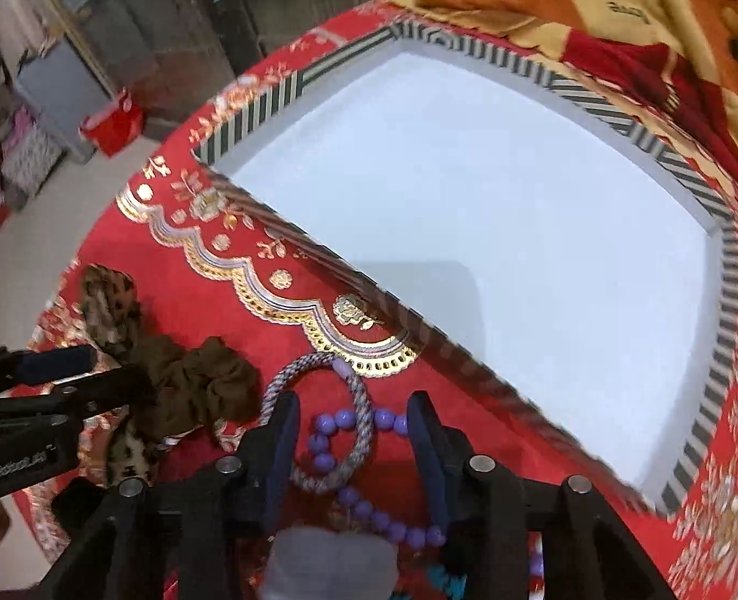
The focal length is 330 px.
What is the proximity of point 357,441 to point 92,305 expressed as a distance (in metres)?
0.14

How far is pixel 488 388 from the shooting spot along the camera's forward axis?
12.7cm

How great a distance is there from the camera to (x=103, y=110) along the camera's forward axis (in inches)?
56.70

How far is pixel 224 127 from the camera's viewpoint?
0.18 m

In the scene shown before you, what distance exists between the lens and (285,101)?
0.21m

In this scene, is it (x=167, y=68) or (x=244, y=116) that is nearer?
(x=244, y=116)

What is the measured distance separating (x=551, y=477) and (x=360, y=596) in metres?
0.10

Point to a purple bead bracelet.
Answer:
(342, 419)

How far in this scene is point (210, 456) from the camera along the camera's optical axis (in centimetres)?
14.0

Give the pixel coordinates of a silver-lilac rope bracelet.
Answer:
(312, 361)

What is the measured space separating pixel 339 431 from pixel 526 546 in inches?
4.14

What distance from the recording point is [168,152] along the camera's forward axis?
221 mm

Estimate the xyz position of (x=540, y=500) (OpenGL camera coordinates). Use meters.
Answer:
(0.046, -0.051, -0.067)

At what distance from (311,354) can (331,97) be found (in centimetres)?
20.5

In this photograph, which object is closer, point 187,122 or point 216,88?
point 187,122

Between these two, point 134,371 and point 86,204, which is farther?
point 86,204

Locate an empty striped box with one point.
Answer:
(712,364)

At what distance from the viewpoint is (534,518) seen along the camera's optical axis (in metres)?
0.06

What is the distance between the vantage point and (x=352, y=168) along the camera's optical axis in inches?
7.80

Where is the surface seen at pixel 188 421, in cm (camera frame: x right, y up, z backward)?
(-8.5, -5.7, -13.4)
